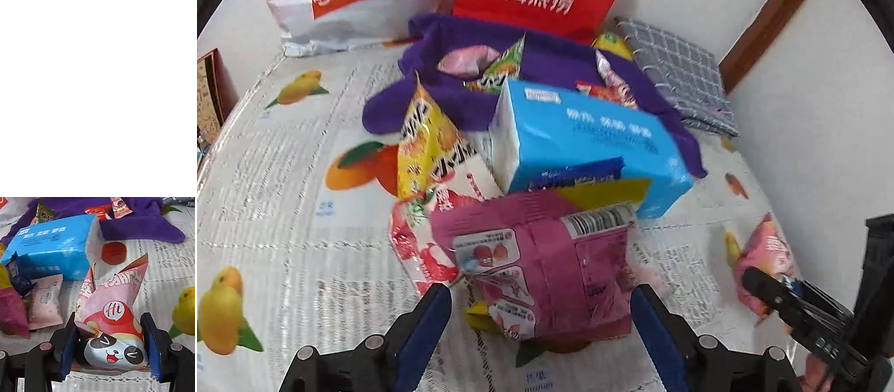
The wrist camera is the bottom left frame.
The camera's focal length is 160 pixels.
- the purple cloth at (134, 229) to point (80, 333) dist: 197 millimetres
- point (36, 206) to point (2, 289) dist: 331 millimetres
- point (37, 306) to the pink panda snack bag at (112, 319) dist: 137 millimetres
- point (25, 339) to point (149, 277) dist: 186 millimetres
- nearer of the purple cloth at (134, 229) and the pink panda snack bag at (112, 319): The pink panda snack bag
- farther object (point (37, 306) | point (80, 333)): Point (37, 306)
